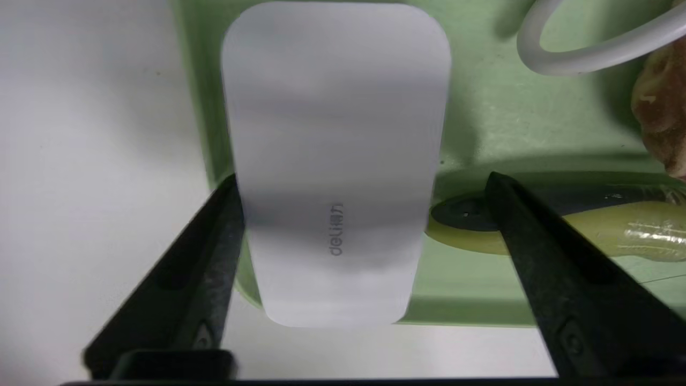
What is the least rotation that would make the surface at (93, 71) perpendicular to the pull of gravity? about 0 deg
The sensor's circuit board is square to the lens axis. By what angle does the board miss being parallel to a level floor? about 34 deg
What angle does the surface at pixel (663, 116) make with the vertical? about 16 deg
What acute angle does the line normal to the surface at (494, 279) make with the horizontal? about 89 deg
